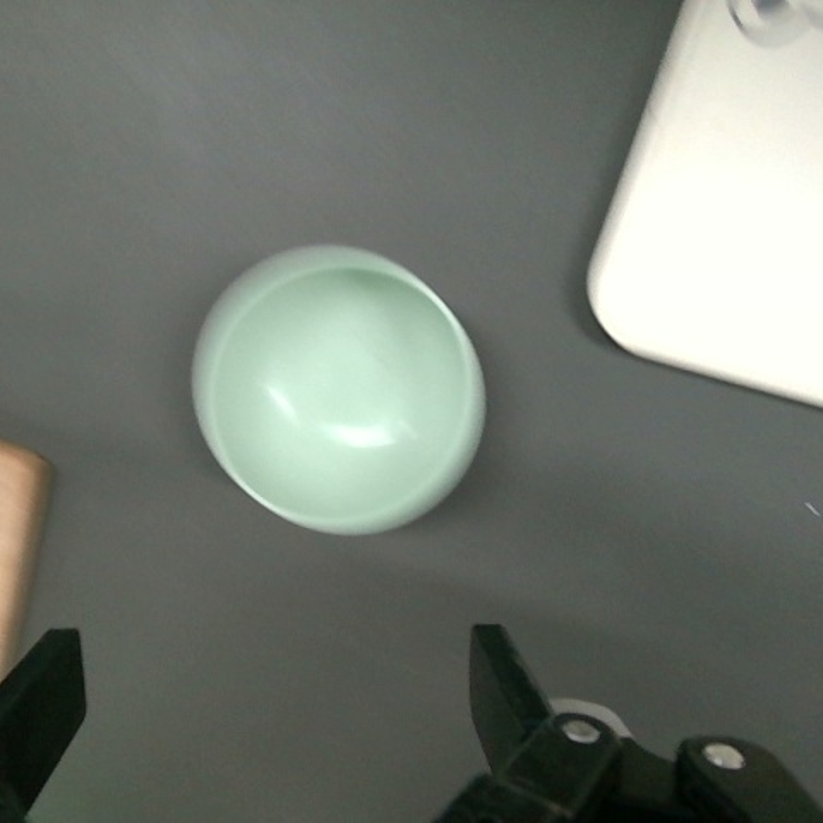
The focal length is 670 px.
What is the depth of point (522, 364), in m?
0.358
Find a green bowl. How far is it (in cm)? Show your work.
Position in the image: (340, 378)
Edge pixels: (241, 486), (434, 294)
Apparent size = √((434 - 241)² + (486 - 294)²) = 272 px
Real size ≈ 13.3 cm
Distance from the camera = focal length · real size / apparent size = 670 · 13.3 / 272 = 32.8 cm
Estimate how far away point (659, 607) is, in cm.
37.3
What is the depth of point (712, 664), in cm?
37.5
